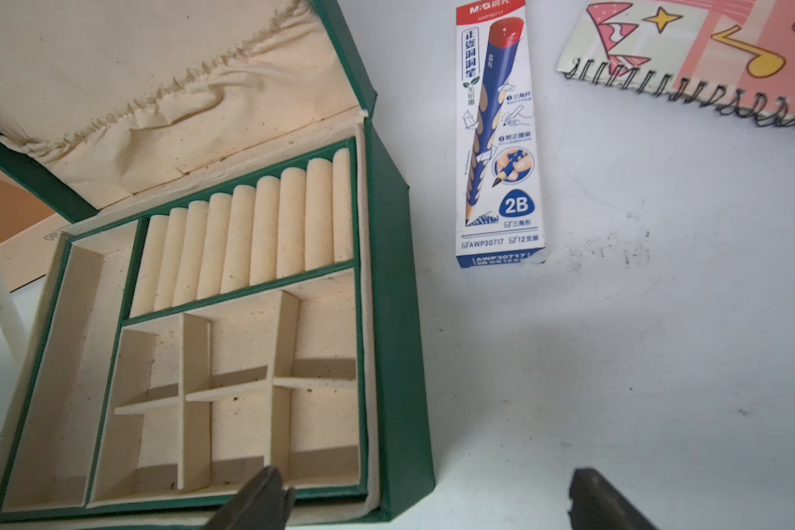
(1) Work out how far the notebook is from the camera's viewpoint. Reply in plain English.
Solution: 7.0 inches or so.
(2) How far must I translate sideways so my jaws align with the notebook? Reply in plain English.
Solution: Best guess: 7.4 inches right.
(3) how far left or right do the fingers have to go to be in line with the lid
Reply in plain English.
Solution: Looks like 6.4 inches left.
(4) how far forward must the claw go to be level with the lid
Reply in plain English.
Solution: Approx. 6.1 inches.
